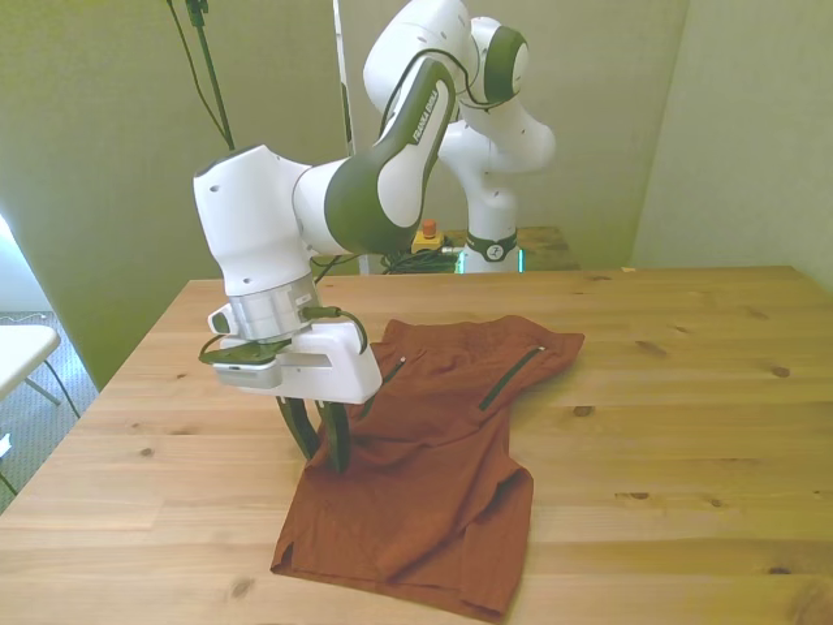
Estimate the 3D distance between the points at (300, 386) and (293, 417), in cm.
6.0
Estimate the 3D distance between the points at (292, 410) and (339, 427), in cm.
6.0
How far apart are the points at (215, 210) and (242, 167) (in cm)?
4.6
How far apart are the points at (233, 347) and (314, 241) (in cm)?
15.4
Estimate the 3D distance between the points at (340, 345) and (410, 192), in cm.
15.8
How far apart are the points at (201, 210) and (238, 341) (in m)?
0.143
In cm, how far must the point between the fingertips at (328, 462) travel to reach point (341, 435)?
5.3
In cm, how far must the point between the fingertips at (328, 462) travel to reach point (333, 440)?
5.5
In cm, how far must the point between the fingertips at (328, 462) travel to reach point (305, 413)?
6.2
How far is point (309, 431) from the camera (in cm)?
59.1
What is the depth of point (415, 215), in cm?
49.6
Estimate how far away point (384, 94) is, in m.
0.606
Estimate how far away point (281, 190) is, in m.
0.487
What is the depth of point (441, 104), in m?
0.567
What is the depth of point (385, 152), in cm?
48.2
